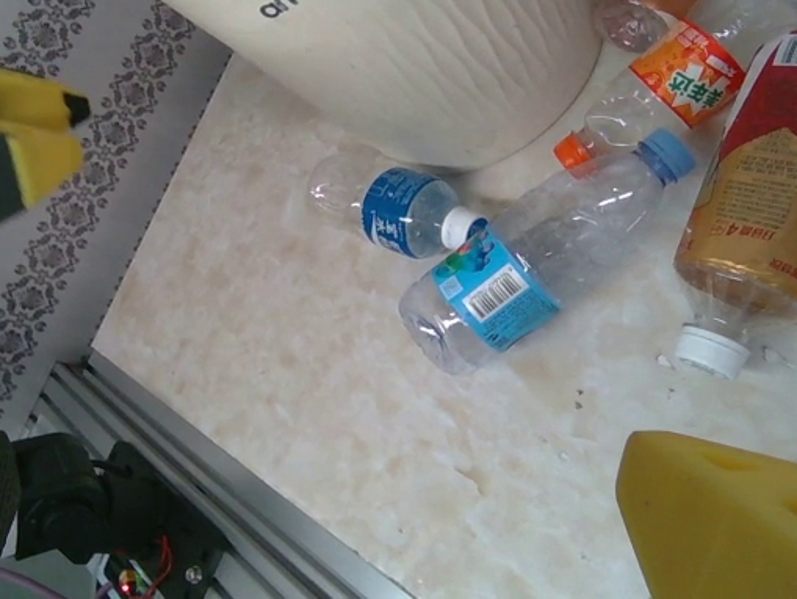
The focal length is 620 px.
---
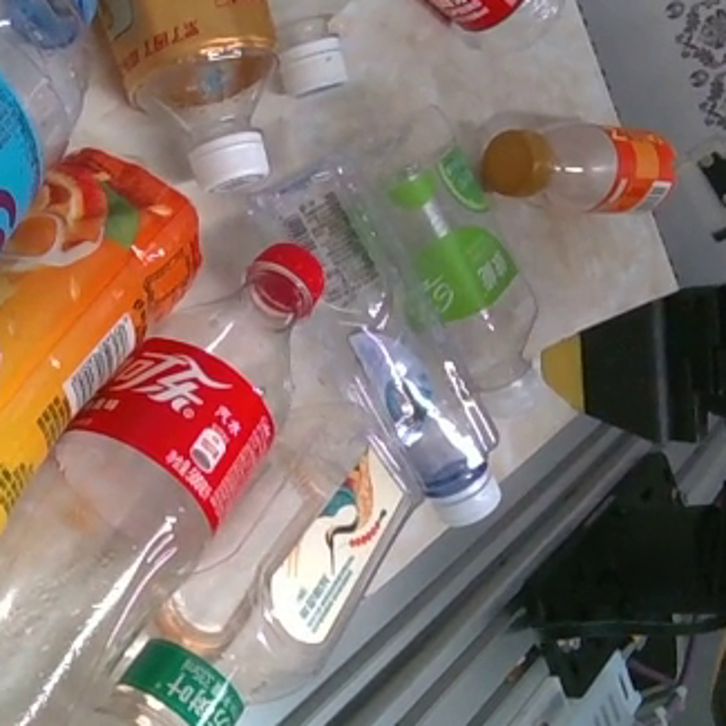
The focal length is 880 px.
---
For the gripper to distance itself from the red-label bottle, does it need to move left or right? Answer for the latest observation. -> right
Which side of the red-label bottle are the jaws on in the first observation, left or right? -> left
